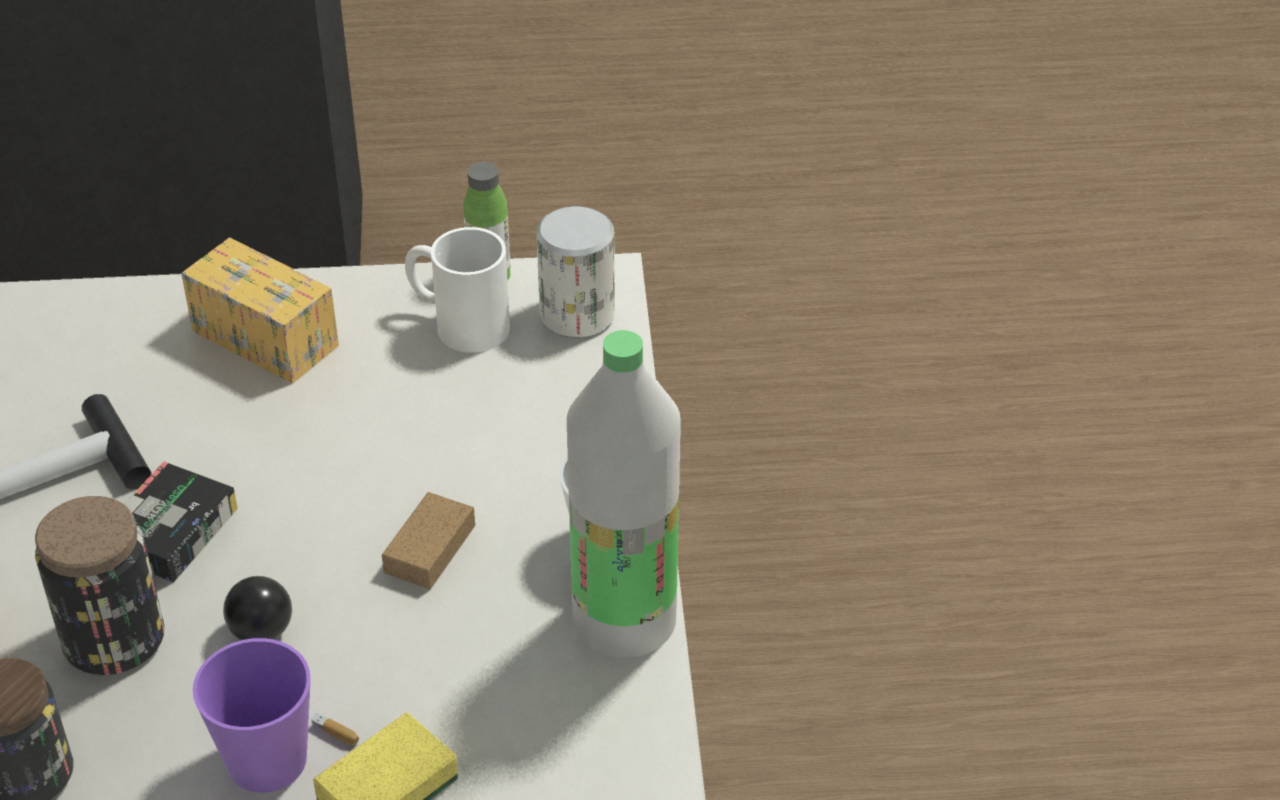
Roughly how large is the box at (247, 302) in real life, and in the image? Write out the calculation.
True span ≈ 15.7 cm
Endpoints: (186, 270), (334, 347)
Apparent span = √((334 - 186)² + (347 - 270)²) = 167 px
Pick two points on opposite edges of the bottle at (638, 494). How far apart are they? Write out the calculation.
True span ≈ 8.5 cm
Endpoints: (569, 494), (678, 494)
Apparent span = 678 - 569 = 109 px
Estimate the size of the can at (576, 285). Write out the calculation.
True span ≈ 12.6 cm
Endpoints: (574, 207), (578, 337)
Apparent span = √((578 - 574)² + (337 - 207)²) = 130 px
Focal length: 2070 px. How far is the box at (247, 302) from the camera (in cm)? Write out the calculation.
Depth = focal length · true span / apparent span = 2070 · 15.7 / 167 = 194.6 cm
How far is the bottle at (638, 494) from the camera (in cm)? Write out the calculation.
Depth = focal length · true span / apparent span = 2070 · 8.5 / 109 = 161.4 cm
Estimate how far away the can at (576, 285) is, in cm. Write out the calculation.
Depth = focal length · true span / apparent span = 2070 · 12.6 / 130 = 200.6 cm
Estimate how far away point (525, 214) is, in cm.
364.0
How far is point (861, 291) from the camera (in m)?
3.488
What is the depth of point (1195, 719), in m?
2.831
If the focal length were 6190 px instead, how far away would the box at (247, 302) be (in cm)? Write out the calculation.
Depth = focal length · true span / apparent span = 6190 · 15.7 / 167 = 581.9 cm
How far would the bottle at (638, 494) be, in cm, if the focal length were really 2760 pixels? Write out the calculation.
Depth = focal length · true span / apparent span = 2760 · 8.5 / 109 = 215.2 cm
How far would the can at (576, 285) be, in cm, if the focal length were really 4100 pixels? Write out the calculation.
Depth = focal length · true span / apparent span = 4100 · 12.6 / 130 = 397.4 cm
